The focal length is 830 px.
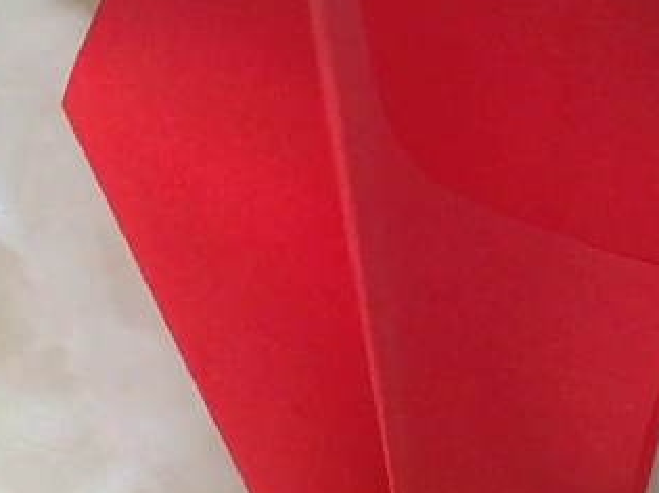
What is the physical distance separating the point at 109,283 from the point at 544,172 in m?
0.065

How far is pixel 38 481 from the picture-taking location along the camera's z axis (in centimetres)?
11.8

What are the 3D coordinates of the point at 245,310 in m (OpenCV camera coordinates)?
(-0.012, 0.009, 0.120)

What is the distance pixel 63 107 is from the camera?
0.421 ft

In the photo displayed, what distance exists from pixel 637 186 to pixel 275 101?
5.5cm

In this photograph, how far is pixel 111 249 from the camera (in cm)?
12.4

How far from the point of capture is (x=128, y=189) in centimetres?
12.5

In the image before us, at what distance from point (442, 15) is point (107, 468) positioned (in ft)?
0.270

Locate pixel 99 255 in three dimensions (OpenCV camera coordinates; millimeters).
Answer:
(-33, 1, 123)

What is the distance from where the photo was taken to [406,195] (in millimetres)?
120

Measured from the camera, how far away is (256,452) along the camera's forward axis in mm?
116

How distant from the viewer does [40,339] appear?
0.122 metres

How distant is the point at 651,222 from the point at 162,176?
2.86 inches

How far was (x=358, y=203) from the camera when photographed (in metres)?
0.121

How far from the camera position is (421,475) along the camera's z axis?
0.112 meters

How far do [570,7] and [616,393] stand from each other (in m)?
0.059

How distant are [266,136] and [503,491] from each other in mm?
62

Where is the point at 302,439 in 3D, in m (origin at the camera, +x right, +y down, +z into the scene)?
(-0.004, 0.027, 0.115)
